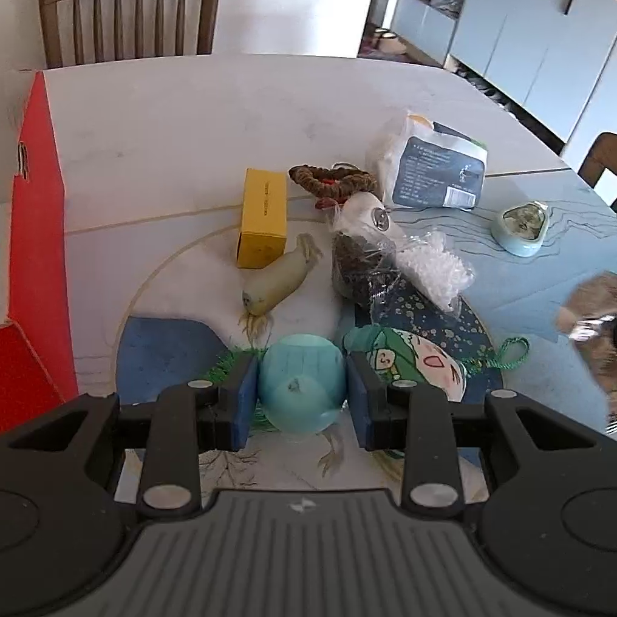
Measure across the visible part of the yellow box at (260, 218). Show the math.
True span ≈ 3.1 cm
Endpoints: (240, 217), (286, 221)
Span in pixels = √((286 − 240)² + (221 − 217)²) = 46 px
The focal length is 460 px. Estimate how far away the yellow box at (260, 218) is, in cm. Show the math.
Distance = focal length × true span / span in pixels = 460 × 3.1 / 46 = 31.0 cm
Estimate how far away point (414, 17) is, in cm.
266.2
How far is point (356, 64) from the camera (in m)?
0.60
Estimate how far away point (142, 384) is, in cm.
23.6
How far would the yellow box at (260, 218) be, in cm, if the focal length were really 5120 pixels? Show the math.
Distance = focal length × true span / span in pixels = 5120 × 3.1 / 46 = 345.0 cm
